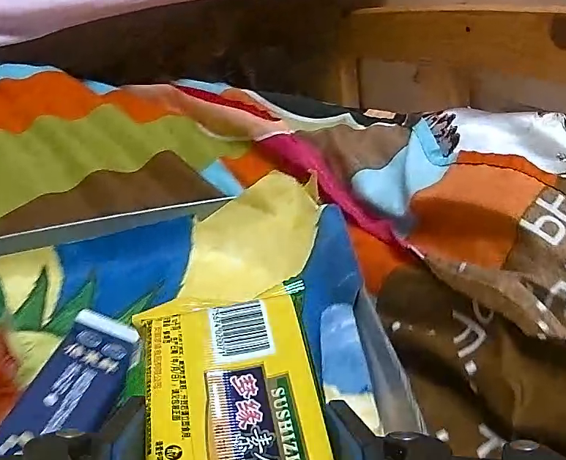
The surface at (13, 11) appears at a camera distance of 0.469 m.
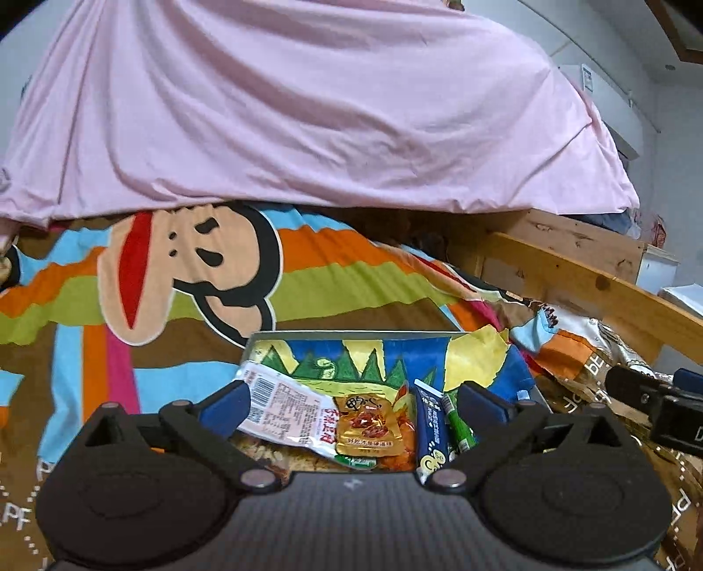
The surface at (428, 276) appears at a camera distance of 0.566 m.
